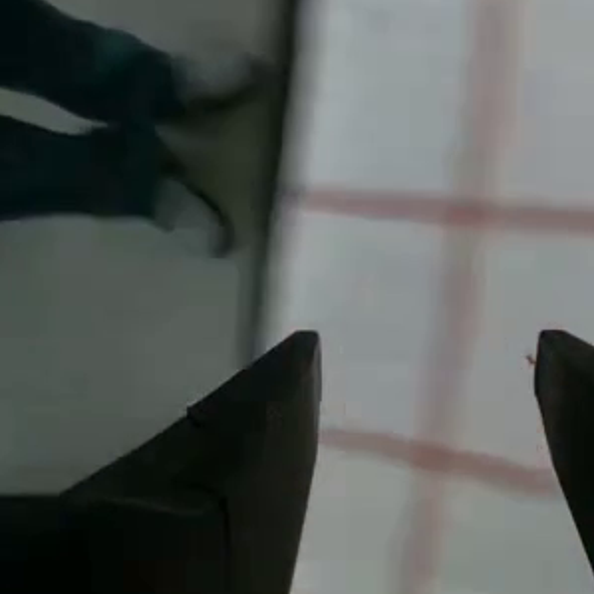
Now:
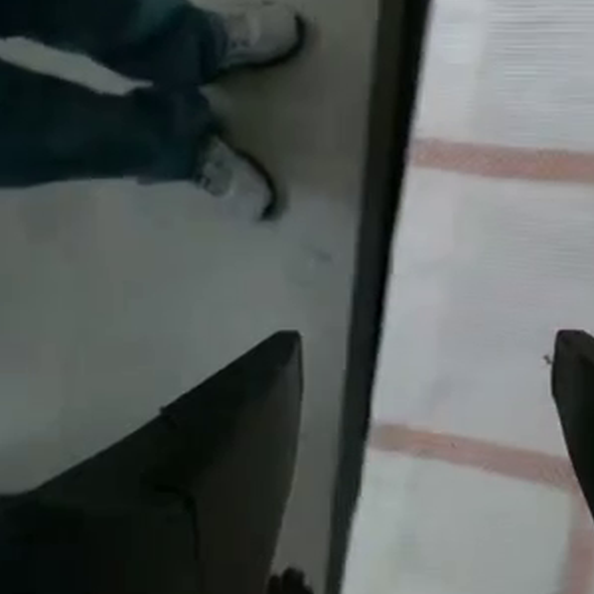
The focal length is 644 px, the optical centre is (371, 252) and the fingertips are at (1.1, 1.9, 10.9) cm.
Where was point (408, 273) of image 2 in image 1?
[300, 294]
